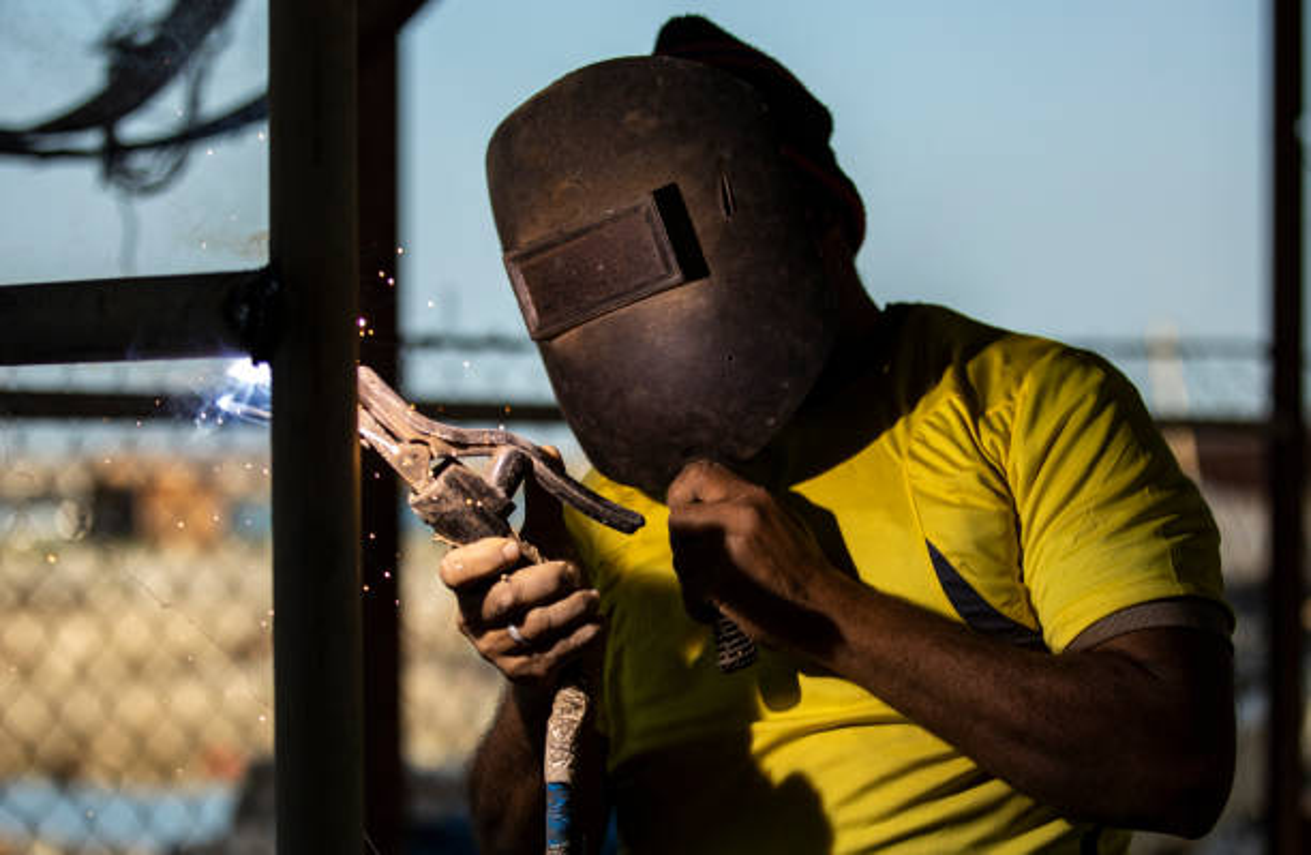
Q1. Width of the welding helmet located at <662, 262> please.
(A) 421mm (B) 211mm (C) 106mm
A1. (B) 211mm

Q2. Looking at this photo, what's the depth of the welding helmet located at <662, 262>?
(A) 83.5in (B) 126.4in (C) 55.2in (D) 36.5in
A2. (C) 55.2in

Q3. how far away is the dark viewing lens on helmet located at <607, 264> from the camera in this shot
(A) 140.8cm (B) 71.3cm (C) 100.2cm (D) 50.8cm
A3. (A) 140.8cm

